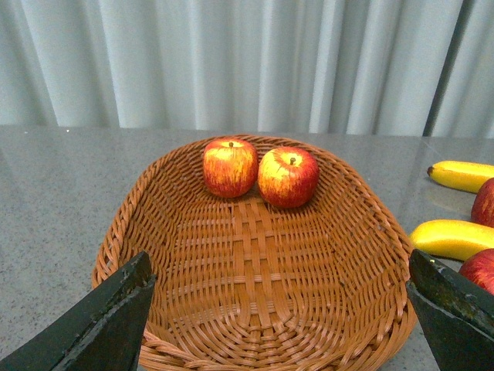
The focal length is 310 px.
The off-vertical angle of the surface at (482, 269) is 53°.
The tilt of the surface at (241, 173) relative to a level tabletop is 77°.
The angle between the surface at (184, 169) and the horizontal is 63°.
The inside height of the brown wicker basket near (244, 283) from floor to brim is 0.055 metres.
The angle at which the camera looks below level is 29°.
